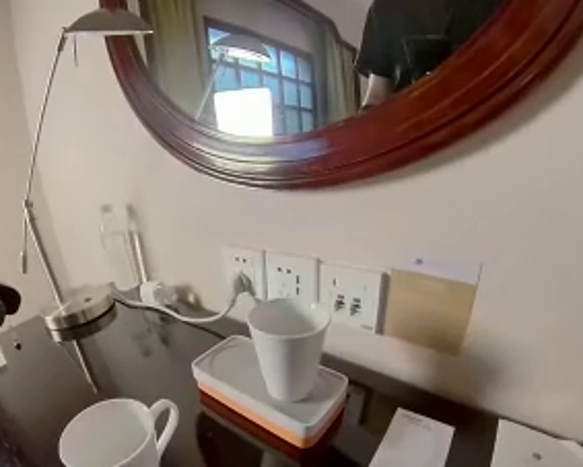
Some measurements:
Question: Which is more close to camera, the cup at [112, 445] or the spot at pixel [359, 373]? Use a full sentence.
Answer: Comparing the cup at [112, 445] with the spot at pixel [359, 373], the nearer to the camera is the cup at [112, 445].

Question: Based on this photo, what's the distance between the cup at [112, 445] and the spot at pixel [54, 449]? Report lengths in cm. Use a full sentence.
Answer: The distance from the cup at [112, 445] to the spot at pixel [54, 449] is 13.5 cm.

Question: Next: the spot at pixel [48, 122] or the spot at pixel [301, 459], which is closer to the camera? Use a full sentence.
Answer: Comparing the spot at pixel [48, 122] and the spot at pixel [301, 459], the smaller distance from the camera belongs to the spot at pixel [301, 459].

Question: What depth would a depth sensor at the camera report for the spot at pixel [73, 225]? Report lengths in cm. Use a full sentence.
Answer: The spot at pixel [73, 225] appears at a camera distance of 94.1 cm.

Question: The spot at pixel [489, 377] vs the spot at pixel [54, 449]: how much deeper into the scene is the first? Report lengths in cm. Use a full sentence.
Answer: The spot at pixel [489, 377] is farther from the camera than the spot at pixel [54, 449] by 9.6 cm.

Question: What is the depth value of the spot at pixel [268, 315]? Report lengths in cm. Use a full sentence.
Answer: The z-distance from the camera to the spot at pixel [268, 315] is 33.1 cm.

